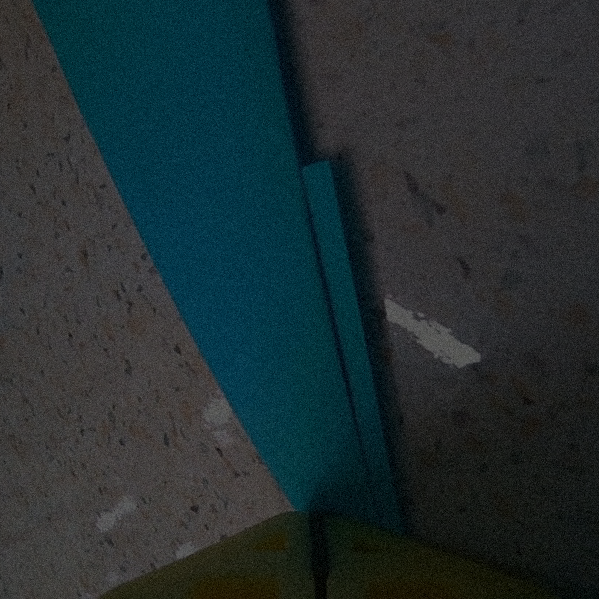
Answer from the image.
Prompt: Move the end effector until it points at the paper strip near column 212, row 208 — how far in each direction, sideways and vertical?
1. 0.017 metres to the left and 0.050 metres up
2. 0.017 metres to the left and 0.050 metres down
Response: 1

